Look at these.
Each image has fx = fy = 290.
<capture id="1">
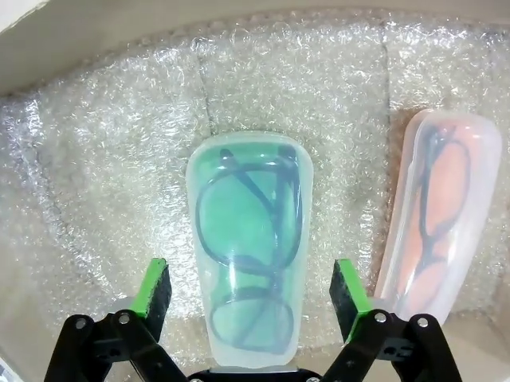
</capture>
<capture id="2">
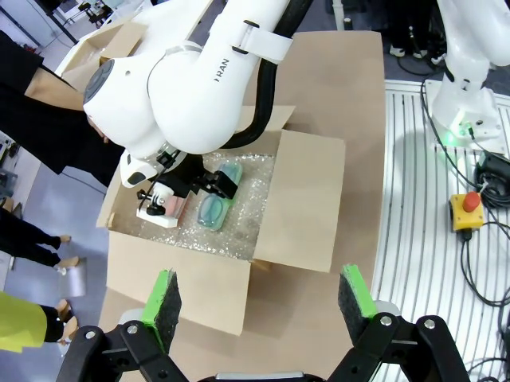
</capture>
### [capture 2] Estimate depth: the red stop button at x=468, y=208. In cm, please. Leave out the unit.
51.6

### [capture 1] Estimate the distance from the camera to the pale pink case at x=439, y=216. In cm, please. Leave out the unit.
13.8

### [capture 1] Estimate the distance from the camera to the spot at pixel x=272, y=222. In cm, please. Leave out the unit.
13.5

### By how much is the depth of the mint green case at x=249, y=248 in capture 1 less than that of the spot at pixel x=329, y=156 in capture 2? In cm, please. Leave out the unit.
35.7

